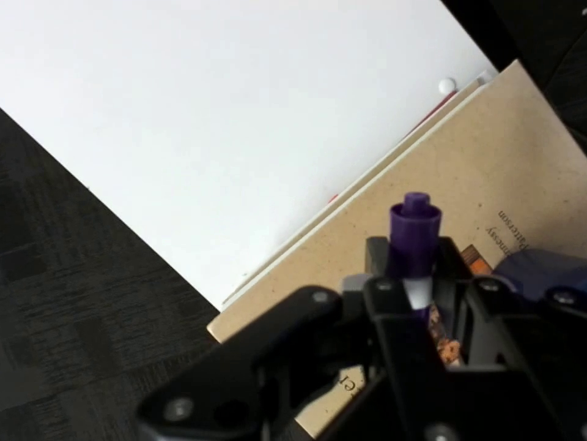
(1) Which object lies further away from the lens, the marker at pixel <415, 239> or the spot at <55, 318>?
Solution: spot at <55, 318>
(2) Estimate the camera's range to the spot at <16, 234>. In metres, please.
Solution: 1.008
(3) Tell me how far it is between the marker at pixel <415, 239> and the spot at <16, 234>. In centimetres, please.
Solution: 106.3
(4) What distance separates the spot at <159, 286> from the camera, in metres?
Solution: 1.020
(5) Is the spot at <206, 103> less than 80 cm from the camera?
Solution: yes
